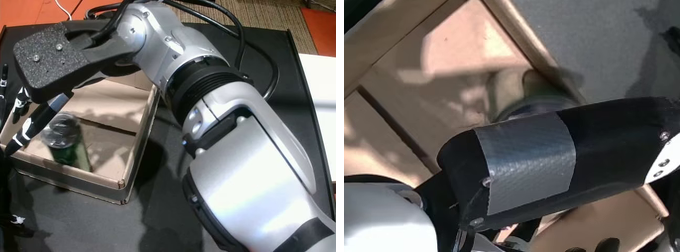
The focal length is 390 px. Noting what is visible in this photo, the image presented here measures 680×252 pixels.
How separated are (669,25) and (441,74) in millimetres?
177

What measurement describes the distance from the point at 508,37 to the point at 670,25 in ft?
0.408

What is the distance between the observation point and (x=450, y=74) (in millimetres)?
292

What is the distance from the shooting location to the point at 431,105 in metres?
0.297

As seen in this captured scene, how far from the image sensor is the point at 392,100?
295 mm

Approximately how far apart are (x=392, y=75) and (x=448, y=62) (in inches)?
1.64

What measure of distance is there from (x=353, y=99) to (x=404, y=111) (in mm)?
38

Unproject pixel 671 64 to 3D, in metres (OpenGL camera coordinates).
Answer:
(0.125, 0.048, -0.300)

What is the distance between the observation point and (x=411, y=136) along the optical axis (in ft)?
0.993

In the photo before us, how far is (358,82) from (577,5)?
6.71 inches

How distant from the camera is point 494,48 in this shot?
28.8 centimetres

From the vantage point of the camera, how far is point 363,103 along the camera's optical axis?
11.62 inches

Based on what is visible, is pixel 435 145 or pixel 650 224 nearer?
pixel 650 224

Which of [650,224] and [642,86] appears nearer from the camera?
[650,224]

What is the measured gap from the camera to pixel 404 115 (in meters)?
0.298

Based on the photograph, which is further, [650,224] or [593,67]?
[593,67]

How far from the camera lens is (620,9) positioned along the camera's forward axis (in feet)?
0.947

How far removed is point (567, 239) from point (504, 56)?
142 mm

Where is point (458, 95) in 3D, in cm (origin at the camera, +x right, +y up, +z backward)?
(-4.0, 2.3, -29.6)

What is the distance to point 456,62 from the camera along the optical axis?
291 mm

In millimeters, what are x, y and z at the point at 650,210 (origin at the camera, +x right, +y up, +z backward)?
(87, -52, -238)
